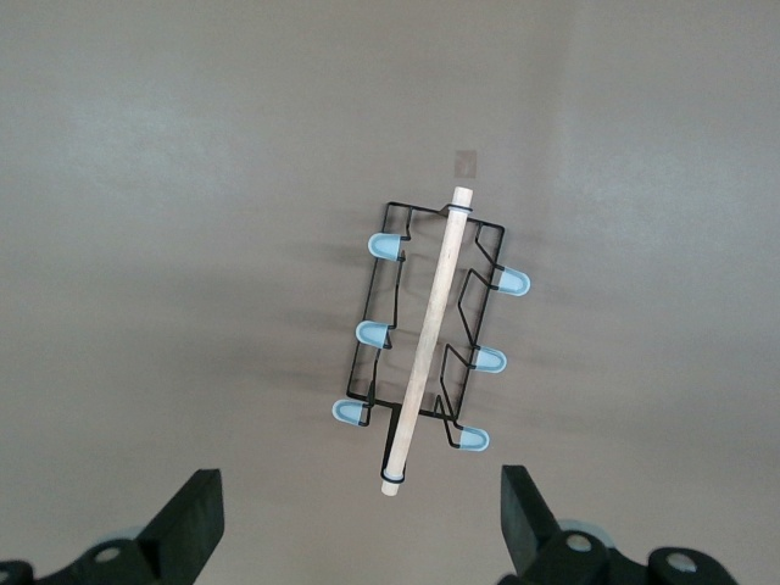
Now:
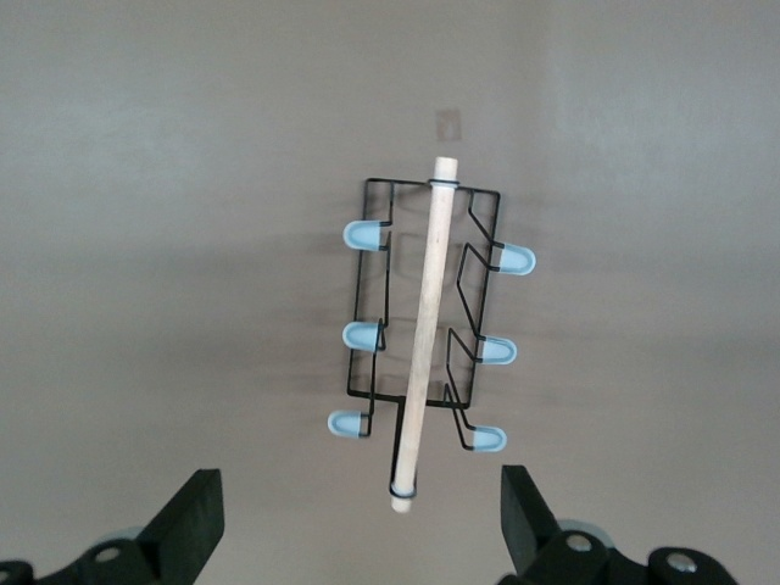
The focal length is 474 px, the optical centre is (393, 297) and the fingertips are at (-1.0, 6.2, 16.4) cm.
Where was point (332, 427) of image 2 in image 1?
[335, 413]
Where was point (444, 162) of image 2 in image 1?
[461, 191]
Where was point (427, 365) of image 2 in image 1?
[428, 364]
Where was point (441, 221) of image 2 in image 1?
[454, 240]
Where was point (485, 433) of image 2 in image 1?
[471, 433]
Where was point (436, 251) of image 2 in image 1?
[447, 265]
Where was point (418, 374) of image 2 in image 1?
[419, 371]
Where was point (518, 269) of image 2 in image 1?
[515, 291]
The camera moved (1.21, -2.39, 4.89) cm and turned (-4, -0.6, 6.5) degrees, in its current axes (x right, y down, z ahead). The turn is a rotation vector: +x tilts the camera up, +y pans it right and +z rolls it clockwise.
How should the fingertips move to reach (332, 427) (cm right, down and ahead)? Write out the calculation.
In image 1: (335, 413)
Lens distortion: small
Corrected for the turn = (335, 413) rotated by (4, 0.6, -6.5) degrees = (352, 384)
Parallax in y = 384 − 427 = -43 px
Pixels from centre = 384 − 297 = 87 px
Depth = (focal length × move down − pixels from centre × move ahead) ÷ parallax = (474 × (-2.39) − 87 × 4.89) ÷ (-43) = (-1132.86 − 425.43) ÷ (-43) = -1558.29 ÷ (-43) = 36.2 cm
Right of the camera = (x − centre x) × depth ÷ focal length = (332 − 393) × 36.2 ÷ 474 = -4.7 cm
Down from the camera = (y − centre y) × depth ÷ focal length = (427 − 297) × 36.2 ÷ 474 = 9.9 cm
Offset = (right, down, depth) − fingertips = (-4.7, 9.9, 36.2) − (-1.0, 6.2, 16.4) = (-3.7, 3.7, 19.8) cm
Between the fingers? no
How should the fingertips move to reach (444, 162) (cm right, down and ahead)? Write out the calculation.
In image 1: (461, 191)
Lens distortion: small, but the parallax is too slight for a reliable depth
Depth ≈ 28.7 cm
Right of the camera = (x − centre x) × depth ÷ focal length = (444 − 393) × 28.7 ÷ 474 = 3.1 cm
Down from the camera = (y − centre y) × depth ÷ focal length = (162 − 297) × 28.7 ÷ 474 = -8.2 cm
Offset = (right, down, depth) − fingertips = (3.1, -8.2, 28.7) − (-1.0, 6.2, 16.4) = (4.1, -14.4, 12.3) cm
Between the fingers? no
